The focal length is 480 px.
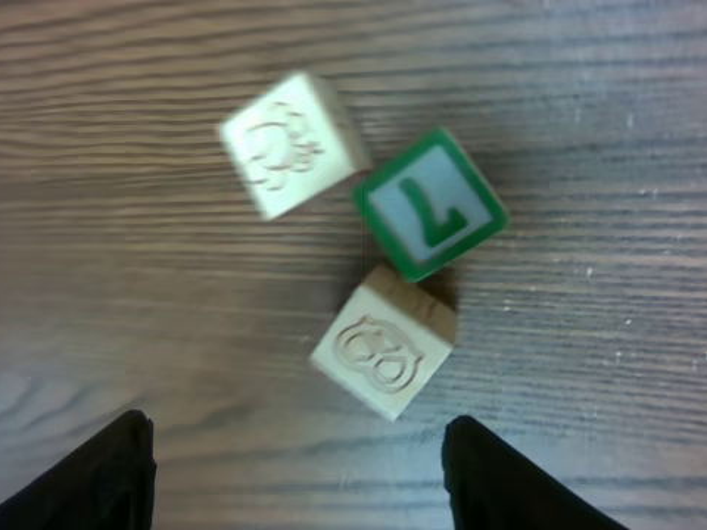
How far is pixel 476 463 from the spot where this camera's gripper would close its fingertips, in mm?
32

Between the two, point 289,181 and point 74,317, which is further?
point 74,317

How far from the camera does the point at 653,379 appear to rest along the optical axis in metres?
0.146

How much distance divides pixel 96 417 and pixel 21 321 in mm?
56

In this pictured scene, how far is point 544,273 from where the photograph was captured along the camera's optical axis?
147mm

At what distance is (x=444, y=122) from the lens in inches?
5.71

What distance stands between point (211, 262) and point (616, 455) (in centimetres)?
14.7

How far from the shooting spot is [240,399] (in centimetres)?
18.3

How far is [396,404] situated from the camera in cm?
13.4

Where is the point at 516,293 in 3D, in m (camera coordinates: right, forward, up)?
(0.049, 0.150, -0.009)

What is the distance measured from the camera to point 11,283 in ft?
0.656

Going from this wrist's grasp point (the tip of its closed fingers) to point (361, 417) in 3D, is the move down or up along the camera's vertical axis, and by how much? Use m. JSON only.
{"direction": "down", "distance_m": 0.020}

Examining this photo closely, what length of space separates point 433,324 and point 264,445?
0.094 meters

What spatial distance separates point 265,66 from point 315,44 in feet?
0.059

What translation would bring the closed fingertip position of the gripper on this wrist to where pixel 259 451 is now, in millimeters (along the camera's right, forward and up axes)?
(-28, 91, -39)

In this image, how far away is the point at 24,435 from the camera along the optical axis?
0.218m

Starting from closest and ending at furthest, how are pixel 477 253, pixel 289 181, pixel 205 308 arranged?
pixel 289 181
pixel 477 253
pixel 205 308

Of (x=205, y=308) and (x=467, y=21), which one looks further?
(x=205, y=308)

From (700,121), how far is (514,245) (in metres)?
0.054

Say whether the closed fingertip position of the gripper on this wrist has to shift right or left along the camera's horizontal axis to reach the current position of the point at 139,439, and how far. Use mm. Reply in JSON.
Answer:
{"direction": "left", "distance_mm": 28}

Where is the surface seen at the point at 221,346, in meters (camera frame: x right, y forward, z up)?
(-0.051, 0.180, -0.032)

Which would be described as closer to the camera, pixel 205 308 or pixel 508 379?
pixel 508 379

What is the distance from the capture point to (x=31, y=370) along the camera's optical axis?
20.8 centimetres

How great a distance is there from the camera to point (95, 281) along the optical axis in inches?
7.41

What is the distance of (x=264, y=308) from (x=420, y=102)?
0.088m

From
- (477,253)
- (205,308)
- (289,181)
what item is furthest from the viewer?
(205,308)

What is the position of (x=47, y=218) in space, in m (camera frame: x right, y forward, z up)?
(-0.128, 0.187, 0.019)
